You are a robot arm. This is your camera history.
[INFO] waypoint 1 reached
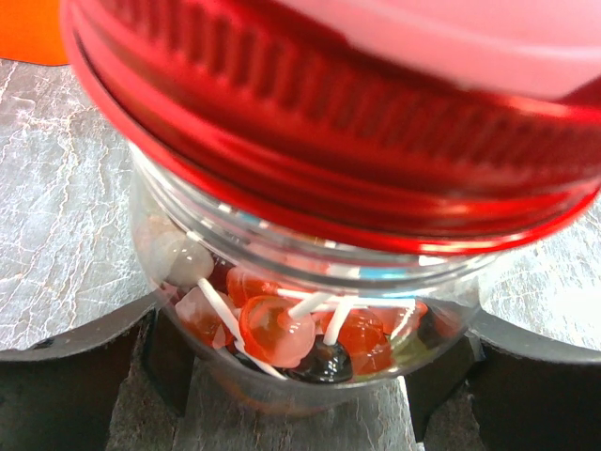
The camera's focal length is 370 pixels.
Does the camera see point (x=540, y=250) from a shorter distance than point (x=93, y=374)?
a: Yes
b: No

b: No

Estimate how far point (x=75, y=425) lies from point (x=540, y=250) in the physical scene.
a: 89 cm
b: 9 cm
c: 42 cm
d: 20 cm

d: 20 cm

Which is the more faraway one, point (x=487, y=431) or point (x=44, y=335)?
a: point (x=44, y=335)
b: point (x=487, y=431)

a: point (x=44, y=335)

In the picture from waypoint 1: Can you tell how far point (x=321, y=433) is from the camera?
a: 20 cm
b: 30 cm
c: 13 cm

c: 13 cm

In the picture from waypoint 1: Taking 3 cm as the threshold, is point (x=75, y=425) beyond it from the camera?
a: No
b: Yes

b: Yes

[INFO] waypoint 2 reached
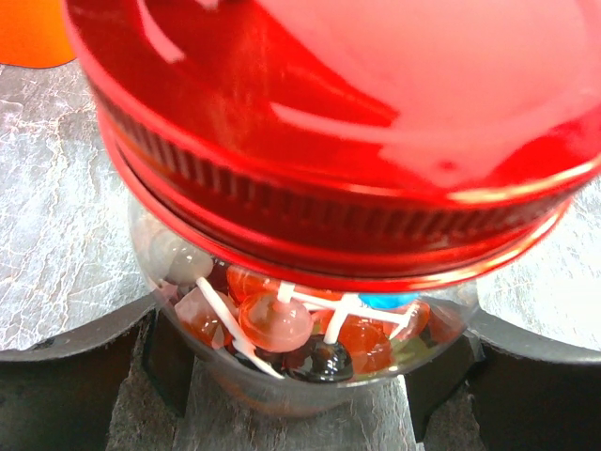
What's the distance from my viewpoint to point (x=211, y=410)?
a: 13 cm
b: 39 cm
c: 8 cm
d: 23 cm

a: 13 cm

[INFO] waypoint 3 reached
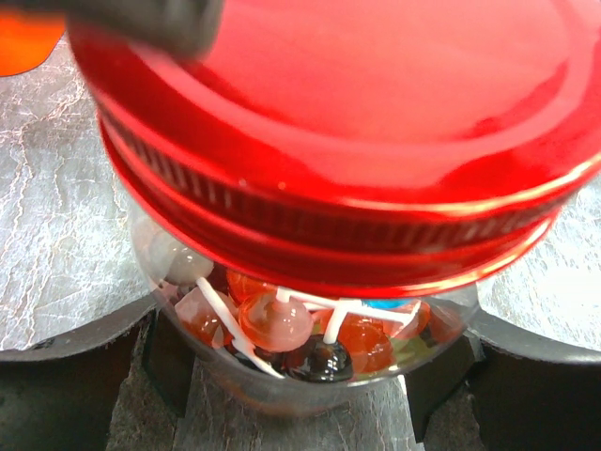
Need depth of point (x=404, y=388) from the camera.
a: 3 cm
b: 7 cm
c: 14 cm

c: 14 cm

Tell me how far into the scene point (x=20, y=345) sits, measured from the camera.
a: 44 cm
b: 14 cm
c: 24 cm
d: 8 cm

b: 14 cm

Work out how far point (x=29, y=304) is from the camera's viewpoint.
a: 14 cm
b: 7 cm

a: 14 cm

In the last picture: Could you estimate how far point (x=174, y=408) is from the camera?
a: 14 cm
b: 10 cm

b: 10 cm

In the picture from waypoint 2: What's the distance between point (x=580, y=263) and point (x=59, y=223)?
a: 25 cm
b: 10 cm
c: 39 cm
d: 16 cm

a: 25 cm

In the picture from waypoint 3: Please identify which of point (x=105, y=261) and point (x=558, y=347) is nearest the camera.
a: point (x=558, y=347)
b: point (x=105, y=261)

a: point (x=558, y=347)

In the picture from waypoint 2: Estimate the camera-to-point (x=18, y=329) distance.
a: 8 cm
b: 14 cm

b: 14 cm

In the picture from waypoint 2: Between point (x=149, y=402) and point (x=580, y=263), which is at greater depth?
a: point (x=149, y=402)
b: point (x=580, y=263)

b: point (x=580, y=263)

